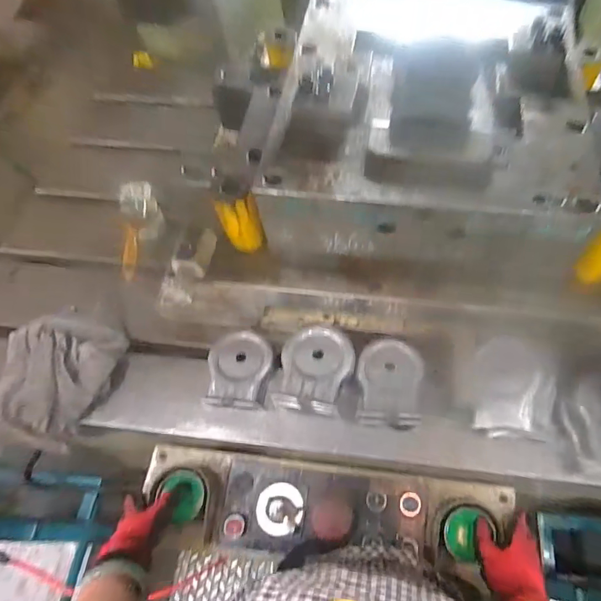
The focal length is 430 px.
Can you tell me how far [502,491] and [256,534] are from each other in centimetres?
36.2

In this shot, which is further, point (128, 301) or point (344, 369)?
point (128, 301)

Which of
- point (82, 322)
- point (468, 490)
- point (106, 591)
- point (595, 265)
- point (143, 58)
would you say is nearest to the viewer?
point (106, 591)

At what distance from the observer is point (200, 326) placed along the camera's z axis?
69.7cm

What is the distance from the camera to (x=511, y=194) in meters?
0.449

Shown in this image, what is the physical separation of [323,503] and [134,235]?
51.9 cm

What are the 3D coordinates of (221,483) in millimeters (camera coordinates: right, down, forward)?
(-115, 278, 650)

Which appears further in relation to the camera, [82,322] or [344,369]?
[82,322]

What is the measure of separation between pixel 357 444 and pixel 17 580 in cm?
79.3

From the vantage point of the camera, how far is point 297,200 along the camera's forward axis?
49.5 cm

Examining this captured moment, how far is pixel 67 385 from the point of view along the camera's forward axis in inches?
25.38

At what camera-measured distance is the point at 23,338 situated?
2.197 feet

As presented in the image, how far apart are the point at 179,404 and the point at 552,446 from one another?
0.535 m

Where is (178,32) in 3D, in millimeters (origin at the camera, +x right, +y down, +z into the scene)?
(-267, -603, 1049)

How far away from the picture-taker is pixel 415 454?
0.610 metres

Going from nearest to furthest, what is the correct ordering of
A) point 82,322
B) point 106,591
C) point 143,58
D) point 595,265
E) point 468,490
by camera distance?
point 106,591
point 595,265
point 468,490
point 82,322
point 143,58

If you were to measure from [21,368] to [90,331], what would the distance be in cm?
10.5

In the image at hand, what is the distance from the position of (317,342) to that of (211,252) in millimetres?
192

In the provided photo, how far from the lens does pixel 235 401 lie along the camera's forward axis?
0.610m

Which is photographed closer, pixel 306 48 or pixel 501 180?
pixel 501 180

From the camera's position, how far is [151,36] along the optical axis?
1.024m

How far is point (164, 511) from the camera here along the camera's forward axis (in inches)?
22.34

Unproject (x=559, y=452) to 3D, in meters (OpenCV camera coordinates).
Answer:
(0.357, 0.209, 0.540)
